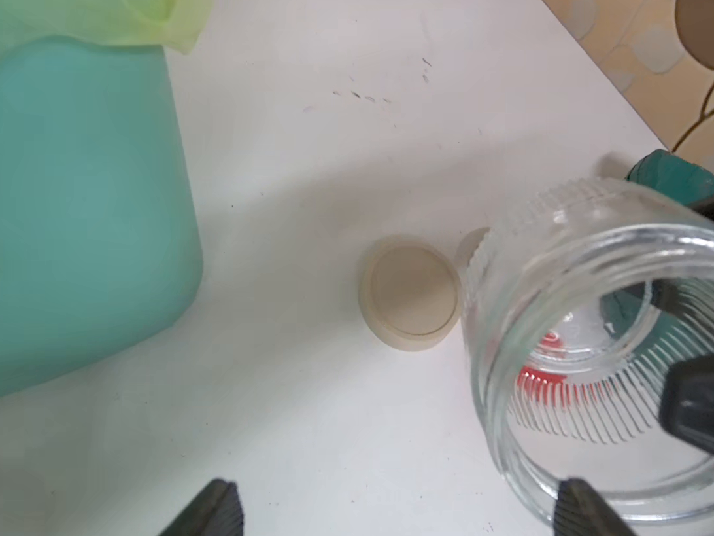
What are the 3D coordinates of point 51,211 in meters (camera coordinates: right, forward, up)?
(-0.101, 0.156, 0.018)

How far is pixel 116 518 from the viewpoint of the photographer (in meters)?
0.261

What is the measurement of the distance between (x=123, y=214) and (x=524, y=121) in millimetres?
400

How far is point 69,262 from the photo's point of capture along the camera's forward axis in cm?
18.5

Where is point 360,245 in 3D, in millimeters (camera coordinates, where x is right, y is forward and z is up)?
(5, 356, 18)

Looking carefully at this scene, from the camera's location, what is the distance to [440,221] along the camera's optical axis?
37.8 centimetres

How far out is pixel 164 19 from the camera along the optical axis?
0.409 feet

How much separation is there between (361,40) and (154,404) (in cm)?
37.0

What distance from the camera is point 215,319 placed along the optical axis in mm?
314

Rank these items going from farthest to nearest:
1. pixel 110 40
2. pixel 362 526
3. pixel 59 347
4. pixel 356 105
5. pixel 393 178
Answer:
pixel 356 105
pixel 393 178
pixel 362 526
pixel 59 347
pixel 110 40

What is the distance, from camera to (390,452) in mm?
295

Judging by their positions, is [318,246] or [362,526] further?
[318,246]

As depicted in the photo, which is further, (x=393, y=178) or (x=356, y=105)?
(x=356, y=105)

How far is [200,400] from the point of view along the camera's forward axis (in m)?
0.292

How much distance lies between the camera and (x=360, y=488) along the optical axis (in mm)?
284

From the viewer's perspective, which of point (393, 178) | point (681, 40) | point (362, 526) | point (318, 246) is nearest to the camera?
point (362, 526)

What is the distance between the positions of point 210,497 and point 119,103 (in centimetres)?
11.5

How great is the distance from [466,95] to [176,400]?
373 millimetres

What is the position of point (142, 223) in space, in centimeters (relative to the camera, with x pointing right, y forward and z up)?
(-9.1, 19.7, 1.8)

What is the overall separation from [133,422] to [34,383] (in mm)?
59

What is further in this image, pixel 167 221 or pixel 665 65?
pixel 665 65

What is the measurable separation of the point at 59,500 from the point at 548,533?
0.297 metres

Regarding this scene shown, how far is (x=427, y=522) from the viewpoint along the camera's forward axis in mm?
281
